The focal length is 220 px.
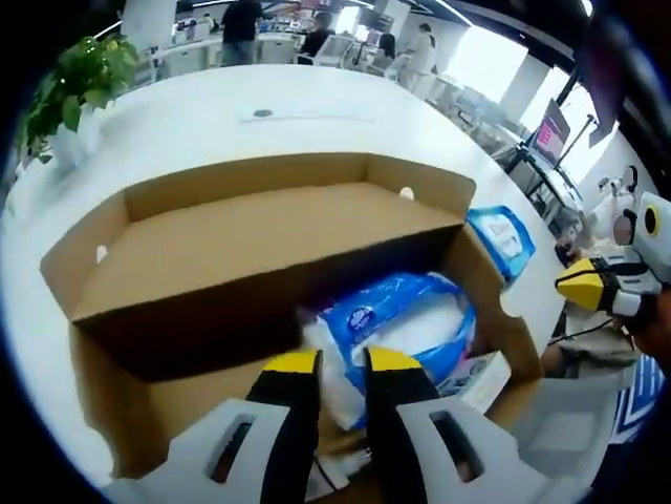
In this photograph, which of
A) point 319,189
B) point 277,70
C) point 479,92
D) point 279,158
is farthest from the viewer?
point 479,92

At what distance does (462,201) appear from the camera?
0.17m

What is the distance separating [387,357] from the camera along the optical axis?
97mm

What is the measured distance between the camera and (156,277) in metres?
0.09

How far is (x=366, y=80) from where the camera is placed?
0.72 metres

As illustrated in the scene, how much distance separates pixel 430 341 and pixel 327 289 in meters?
0.08

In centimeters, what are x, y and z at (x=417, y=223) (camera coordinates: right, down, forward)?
(5.4, -2.0, 15.6)

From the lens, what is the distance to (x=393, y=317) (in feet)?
0.45

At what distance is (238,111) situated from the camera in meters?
0.34

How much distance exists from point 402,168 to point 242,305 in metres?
0.20

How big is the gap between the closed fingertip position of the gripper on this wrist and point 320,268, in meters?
0.04

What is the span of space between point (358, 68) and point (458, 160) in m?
3.09

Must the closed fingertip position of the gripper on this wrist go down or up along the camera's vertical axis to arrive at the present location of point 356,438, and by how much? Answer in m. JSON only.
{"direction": "down", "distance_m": 0.097}

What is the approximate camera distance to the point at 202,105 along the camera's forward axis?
1.125ft

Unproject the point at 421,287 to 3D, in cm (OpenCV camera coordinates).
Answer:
(5.6, 2.6, 15.0)

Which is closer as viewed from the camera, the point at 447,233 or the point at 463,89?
the point at 447,233

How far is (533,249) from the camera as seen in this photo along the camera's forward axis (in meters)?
0.28

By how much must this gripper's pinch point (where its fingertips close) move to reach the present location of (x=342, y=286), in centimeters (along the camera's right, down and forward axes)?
(0.1, -2.7, 2.1)

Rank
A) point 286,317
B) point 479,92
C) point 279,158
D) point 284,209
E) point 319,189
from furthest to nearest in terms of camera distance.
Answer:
point 479,92, point 319,189, point 279,158, point 284,209, point 286,317

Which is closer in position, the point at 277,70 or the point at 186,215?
the point at 186,215

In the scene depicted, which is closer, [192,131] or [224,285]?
[224,285]

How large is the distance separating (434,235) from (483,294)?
2.62 inches

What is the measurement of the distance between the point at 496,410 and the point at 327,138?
16.62 inches

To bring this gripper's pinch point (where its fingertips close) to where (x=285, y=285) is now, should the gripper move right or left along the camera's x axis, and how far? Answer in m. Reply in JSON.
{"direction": "left", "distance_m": 0.029}

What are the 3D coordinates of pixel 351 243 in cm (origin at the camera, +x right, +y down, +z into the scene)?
(0.4, -0.4, 12.4)

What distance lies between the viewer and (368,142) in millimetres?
372

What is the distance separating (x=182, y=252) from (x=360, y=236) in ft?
0.37
